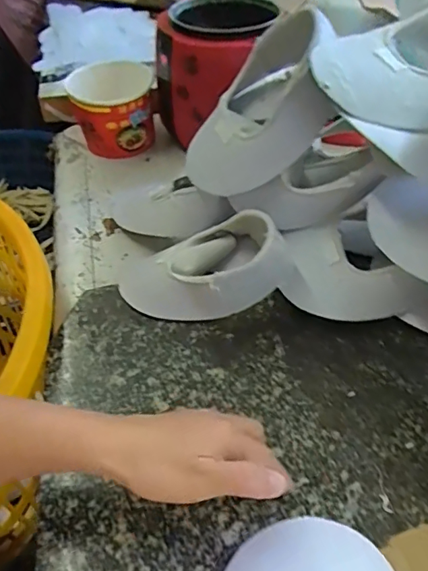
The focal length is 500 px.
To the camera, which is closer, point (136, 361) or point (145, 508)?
point (145, 508)

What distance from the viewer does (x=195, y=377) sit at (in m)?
0.42

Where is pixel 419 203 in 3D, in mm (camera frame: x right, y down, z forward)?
(155, -62, 373)

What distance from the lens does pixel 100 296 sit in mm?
491

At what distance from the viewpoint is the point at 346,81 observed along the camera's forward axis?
0.36 metres

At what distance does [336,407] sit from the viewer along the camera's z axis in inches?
15.49

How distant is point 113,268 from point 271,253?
0.21m

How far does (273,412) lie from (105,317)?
18.2cm

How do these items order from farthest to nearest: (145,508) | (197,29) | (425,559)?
(197,29)
(145,508)
(425,559)

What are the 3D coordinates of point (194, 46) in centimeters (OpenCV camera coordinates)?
(-2.3, -27.9, 58.1)

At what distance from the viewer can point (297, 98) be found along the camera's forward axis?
412 millimetres

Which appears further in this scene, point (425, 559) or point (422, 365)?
point (422, 365)

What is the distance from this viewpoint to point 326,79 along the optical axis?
0.36 metres

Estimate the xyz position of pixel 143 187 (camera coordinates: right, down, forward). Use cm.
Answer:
(-8.6, -12.0, 61.5)

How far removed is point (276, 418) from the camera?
0.39 m

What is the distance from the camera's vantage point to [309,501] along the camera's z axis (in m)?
0.34

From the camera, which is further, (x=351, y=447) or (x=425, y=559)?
(x=351, y=447)

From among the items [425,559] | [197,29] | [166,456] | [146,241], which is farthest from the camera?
[197,29]

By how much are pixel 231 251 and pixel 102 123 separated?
30.1 cm

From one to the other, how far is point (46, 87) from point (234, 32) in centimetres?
34.9

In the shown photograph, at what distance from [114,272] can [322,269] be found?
22.3cm

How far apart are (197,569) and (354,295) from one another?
0.25 metres

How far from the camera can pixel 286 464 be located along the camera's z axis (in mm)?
362
